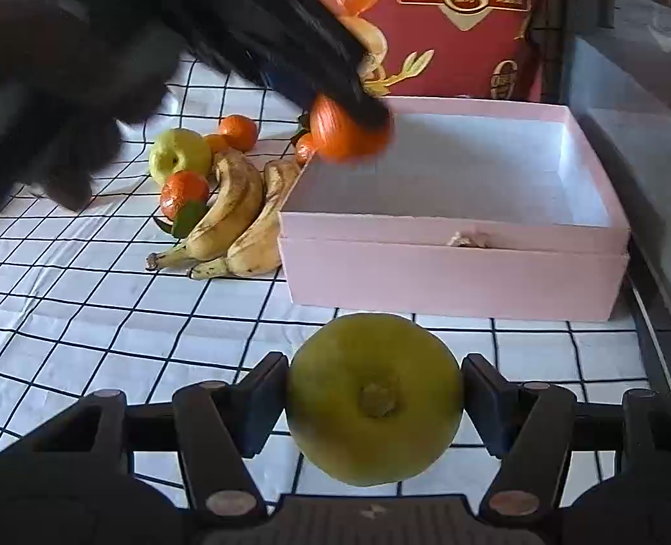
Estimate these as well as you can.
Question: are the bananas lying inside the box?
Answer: no, the bananas are on the cloth beside the box.

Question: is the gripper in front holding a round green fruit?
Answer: yes, it is

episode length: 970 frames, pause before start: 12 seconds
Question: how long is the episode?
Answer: the episode is 970 frames long.

Question: If I drew a straight line from the spot seen at (376, 399) to the pink box seen at (451, 259), how long would it be? Use a full sentence.
Answer: Between the spot seen at (376, 399) and the pink box seen at (451, 259), the distance is 16.1 cm.

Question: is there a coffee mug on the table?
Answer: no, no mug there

